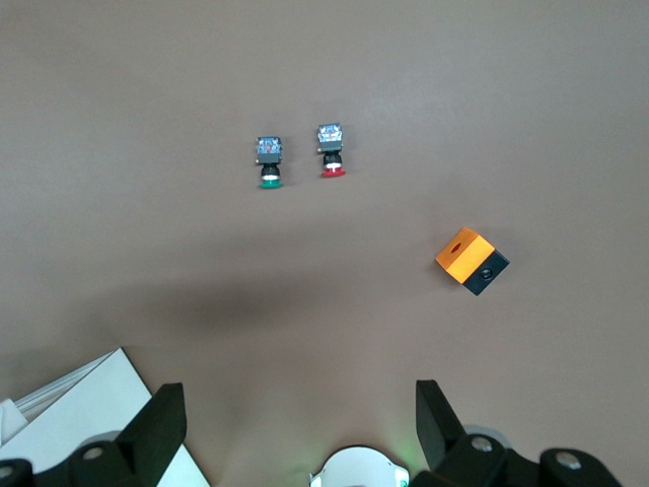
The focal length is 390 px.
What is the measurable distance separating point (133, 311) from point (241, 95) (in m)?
0.428

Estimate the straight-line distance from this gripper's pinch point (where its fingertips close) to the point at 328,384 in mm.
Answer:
593

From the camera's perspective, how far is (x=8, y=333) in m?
0.729

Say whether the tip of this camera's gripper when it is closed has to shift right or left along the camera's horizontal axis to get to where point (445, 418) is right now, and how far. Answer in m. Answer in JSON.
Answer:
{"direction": "right", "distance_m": 0.047}

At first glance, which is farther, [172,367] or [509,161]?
[172,367]

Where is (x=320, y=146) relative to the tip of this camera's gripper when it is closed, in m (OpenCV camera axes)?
(0.001, -0.212, 0.445)

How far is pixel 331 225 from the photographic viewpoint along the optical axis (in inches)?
25.90

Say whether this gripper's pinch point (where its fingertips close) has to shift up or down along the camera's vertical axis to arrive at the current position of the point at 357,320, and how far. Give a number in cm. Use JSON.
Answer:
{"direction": "down", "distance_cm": 7.2}

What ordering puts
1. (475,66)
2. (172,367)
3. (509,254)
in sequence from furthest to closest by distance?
(172,367) → (509,254) → (475,66)

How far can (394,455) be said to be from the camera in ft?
2.460

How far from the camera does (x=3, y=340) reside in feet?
2.403

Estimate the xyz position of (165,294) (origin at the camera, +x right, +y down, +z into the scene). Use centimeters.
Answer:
(-28.8, 8.9, 69.9)

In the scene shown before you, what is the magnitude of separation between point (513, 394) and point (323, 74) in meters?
0.646

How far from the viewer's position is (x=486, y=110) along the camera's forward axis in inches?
23.85

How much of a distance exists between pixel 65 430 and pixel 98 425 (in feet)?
0.199

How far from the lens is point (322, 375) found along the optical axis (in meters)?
0.720

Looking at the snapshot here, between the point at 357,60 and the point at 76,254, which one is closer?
the point at 357,60

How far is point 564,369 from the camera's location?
694 millimetres

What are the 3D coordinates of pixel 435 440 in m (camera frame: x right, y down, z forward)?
(0.035, 0.062, 0.124)

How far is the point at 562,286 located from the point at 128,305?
762 mm

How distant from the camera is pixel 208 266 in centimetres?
68.4

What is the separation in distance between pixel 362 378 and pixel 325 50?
56.0cm

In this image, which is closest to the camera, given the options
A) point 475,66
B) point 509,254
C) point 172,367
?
point 475,66

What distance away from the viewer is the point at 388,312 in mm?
687

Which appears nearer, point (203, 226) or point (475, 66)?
point (475, 66)

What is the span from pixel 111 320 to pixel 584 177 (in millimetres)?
849

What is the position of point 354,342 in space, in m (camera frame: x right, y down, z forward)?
(0.049, 0.174, 0.702)
